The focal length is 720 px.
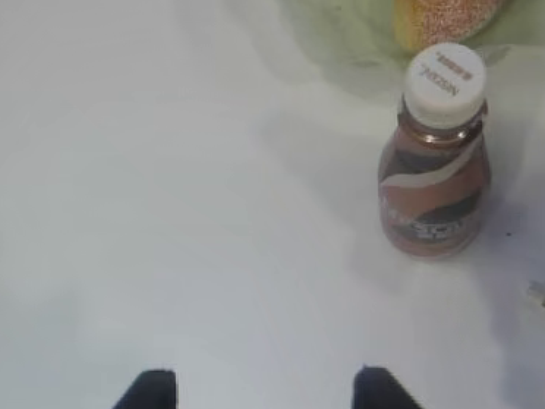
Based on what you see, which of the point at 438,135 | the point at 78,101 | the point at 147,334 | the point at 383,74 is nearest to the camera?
the point at 438,135

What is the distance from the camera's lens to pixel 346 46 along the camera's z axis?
47.9 cm

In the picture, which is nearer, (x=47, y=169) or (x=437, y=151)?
(x=437, y=151)

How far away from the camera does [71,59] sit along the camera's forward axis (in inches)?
20.94

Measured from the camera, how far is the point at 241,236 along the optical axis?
457 mm

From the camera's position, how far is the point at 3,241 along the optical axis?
0.485 metres

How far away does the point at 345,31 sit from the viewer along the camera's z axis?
0.495m

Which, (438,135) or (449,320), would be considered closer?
(438,135)

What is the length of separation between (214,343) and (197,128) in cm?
15.0

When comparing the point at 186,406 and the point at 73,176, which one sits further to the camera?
the point at 73,176

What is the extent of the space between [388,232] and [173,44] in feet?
0.709

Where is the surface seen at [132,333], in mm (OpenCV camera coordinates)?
(-88, 81, 446)

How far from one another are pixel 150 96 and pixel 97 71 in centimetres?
4.8

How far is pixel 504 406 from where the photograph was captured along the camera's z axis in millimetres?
396

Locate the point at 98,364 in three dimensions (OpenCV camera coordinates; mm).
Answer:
(-108, 99, 442)

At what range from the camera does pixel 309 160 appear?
470mm

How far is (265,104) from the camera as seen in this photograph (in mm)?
490

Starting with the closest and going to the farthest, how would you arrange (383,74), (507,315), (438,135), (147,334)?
1. (438,135)
2. (507,315)
3. (147,334)
4. (383,74)

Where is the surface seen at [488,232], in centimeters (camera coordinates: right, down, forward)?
(12.8, 1.7, 43.4)

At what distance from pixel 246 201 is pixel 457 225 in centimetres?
14.6

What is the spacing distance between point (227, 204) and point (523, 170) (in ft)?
0.603

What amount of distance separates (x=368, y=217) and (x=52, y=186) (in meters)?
0.218

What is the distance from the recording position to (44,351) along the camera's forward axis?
1.481ft
